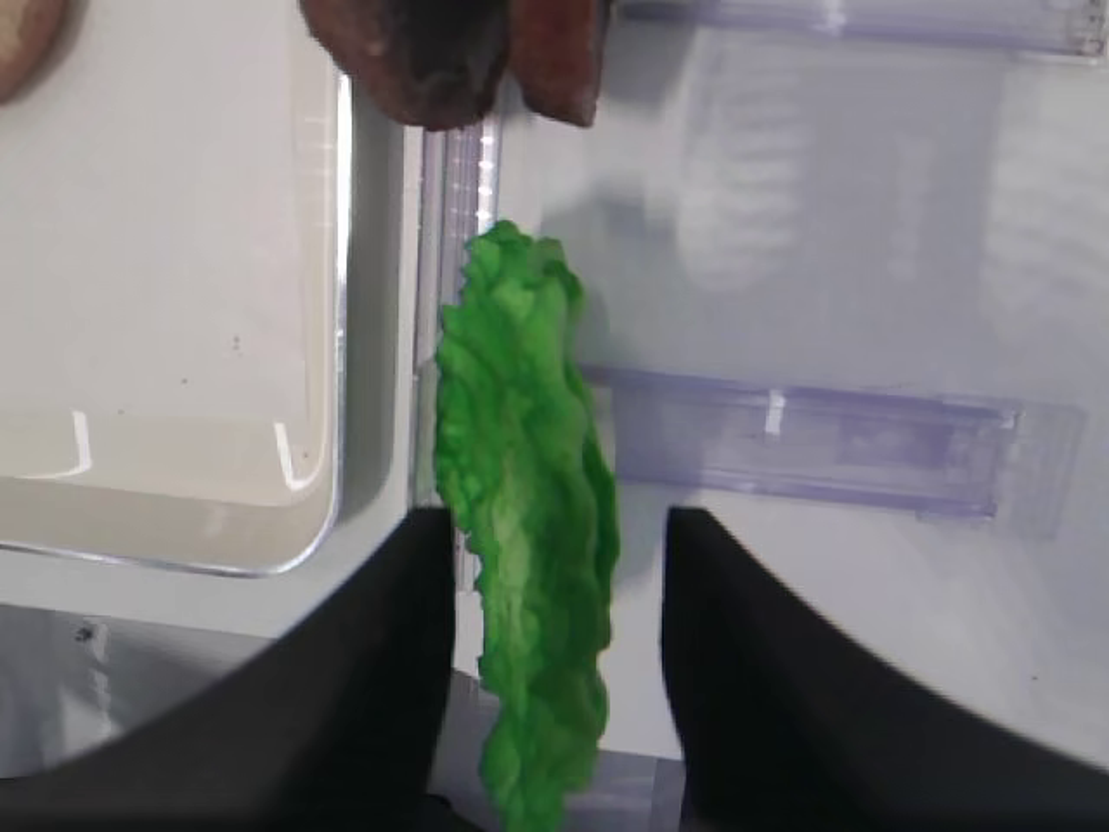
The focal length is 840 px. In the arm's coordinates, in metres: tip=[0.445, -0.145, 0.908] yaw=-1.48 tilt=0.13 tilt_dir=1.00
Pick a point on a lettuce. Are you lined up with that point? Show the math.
Lettuce: pixel (529, 574)
Spot straight below the gripper: (581, 438)
Error right in the image ≈ -0.009 m
Error up in the image ≈ -0.024 m
Image right, in the arm's axes = (cos(yaw), sin(yaw)) = (cos(-1.48), sin(-1.48)) = (0.091, -0.996)
Image up, in the arm's axes = (-sin(yaw), cos(yaw)) = (0.996, 0.091)
Move = error right × image right + error up × image up = -0.009 × (0.091, -0.996) + (-0.024) × (0.996, 0.091) = (-0.025, 0.007) m
New position = tip + move = (0.445, -0.145) + (-0.025, 0.007) = (0.420, -0.138) m
Length of the move = √((-0.025)² + 0.007²) = 0.026 m
Lined up (within 0.02 m)? 0.026 ≥ 0.02, so no
